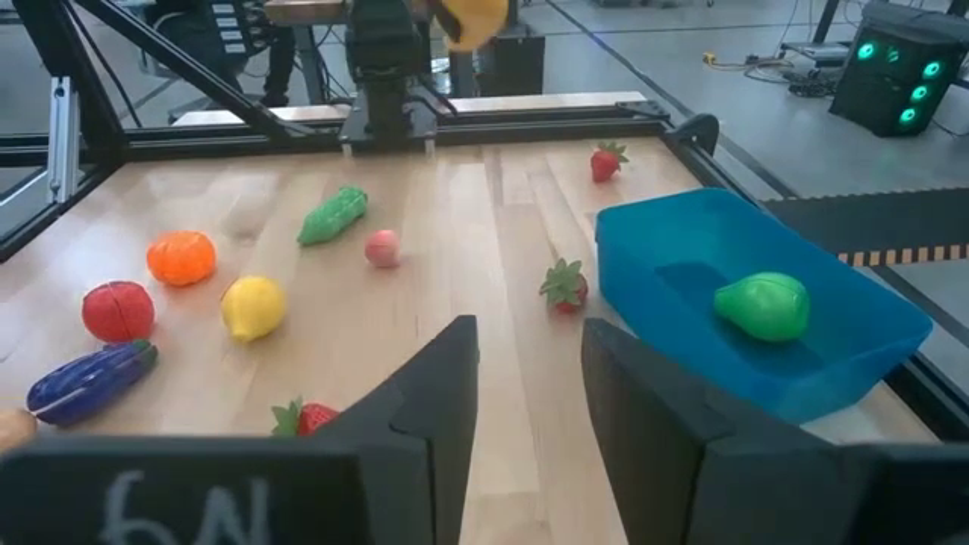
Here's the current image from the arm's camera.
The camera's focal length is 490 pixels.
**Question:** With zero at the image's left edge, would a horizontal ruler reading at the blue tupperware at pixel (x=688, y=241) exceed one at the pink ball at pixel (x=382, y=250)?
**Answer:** yes

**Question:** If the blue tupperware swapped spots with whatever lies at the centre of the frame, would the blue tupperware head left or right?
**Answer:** left

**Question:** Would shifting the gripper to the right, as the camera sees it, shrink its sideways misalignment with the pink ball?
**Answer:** no

